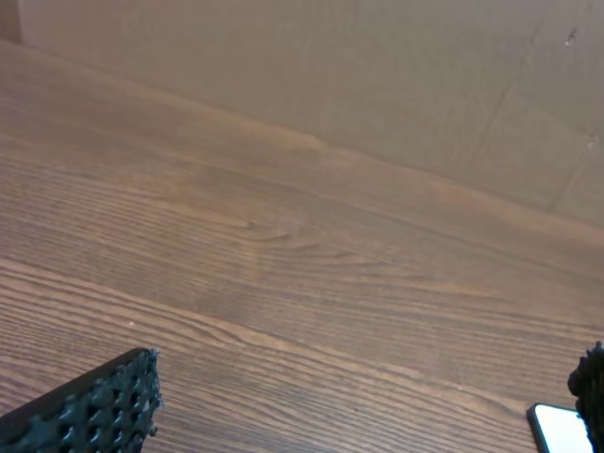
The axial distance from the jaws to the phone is 0.128 m.
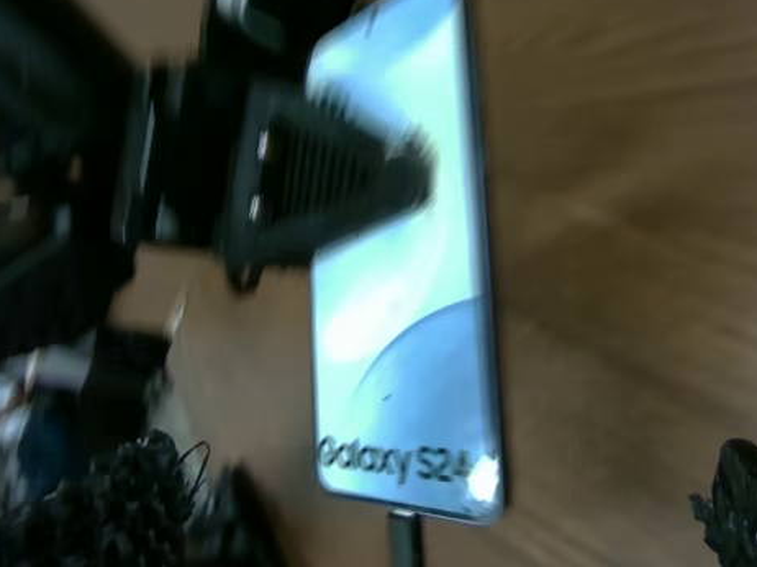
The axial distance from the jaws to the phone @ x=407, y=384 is 0.054 m.
